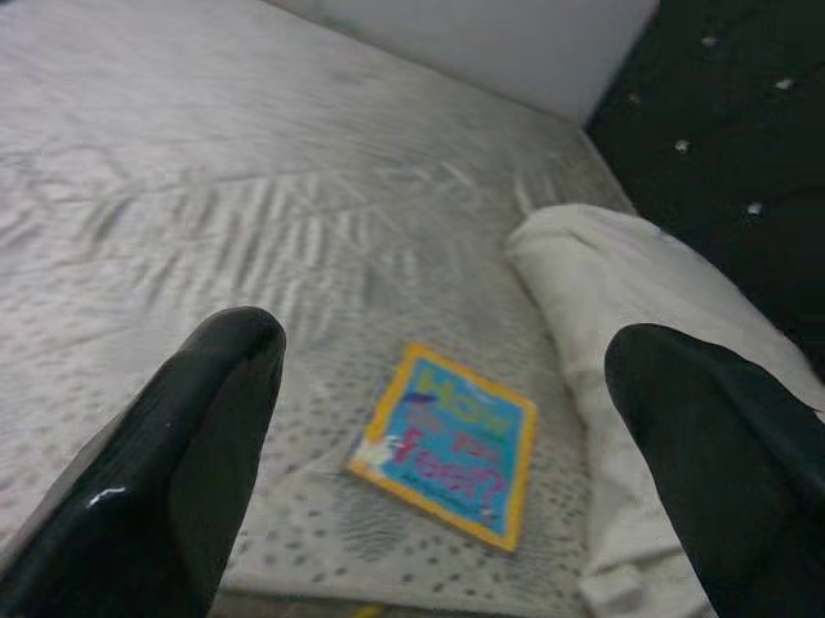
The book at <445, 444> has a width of 17 cm.
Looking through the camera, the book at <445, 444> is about 53 cm away.
